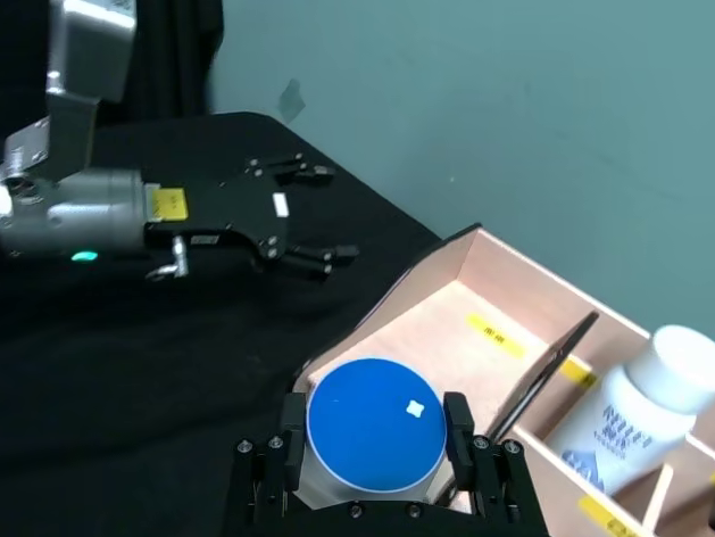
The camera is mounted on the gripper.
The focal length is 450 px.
Between point (65, 267) and point (124, 249), which is at greater depth? Return JSON.
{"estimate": "point (65, 267)"}
Compute the depth of point (425, 134) in camera coordinates. (in centimeters) Return JSON.
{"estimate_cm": 56.9}
Point (214, 188) nearer to the lens than point (458, 440)? Return JSON.
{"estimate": false}
Using depth, how far is point (237, 246) from point (65, 267), in centimeters? Return JSON.
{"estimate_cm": 21.7}
Point (622, 180) — depth, in centimeters? Return JSON.
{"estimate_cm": 42.2}
Looking at this photo, what's the depth of point (237, 246), in centimeters? Return JSON.
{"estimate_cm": 32.3}
